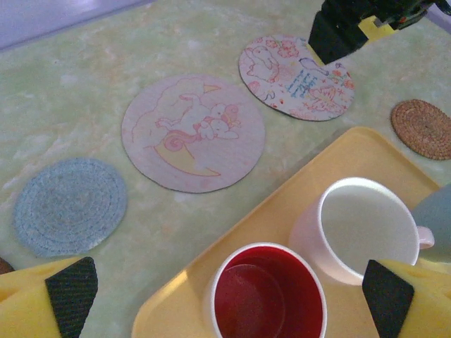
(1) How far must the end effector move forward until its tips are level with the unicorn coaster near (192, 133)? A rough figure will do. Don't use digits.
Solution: Twenty-five centimetres.
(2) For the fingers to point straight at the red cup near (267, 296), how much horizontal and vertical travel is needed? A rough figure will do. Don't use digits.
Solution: Right four centimetres / down sixteen centimetres.
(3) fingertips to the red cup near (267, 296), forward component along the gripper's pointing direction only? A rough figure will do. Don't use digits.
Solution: Ten centimetres.
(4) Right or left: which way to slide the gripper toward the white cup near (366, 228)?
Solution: Right.
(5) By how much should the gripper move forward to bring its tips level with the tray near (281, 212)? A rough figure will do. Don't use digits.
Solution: Eighteen centimetres.
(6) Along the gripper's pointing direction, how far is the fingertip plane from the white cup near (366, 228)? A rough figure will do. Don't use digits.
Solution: Thirteen centimetres.
